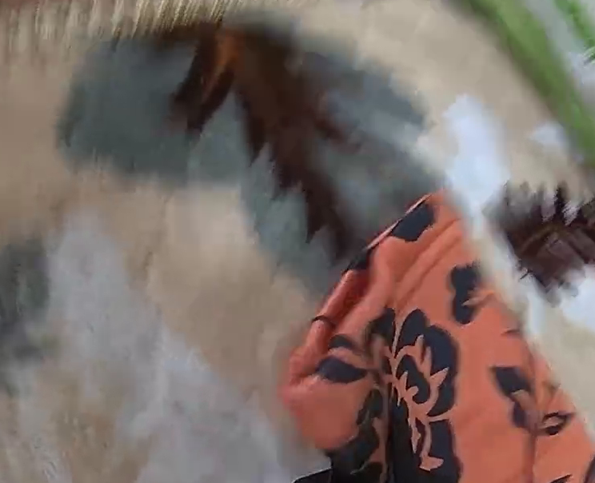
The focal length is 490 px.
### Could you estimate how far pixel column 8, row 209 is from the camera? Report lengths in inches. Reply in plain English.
Along the camera's viewing axis, pixel column 8, row 209 is 4.1in out.

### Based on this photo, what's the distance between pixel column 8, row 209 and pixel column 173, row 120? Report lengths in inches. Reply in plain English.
The direct distance between pixel column 8, row 209 and pixel column 173, row 120 works out to 2.1in.

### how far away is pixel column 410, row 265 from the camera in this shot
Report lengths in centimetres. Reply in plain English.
In this image, the depth of pixel column 410, row 265 is roughly 15.7cm.

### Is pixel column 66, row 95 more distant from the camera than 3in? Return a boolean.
true

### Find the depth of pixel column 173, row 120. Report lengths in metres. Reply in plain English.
The distance between the lens and pixel column 173, row 120 is 0.137m.

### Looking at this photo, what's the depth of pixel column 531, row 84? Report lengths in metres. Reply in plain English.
From the lens, pixel column 531, row 84 is about 0.258m away.

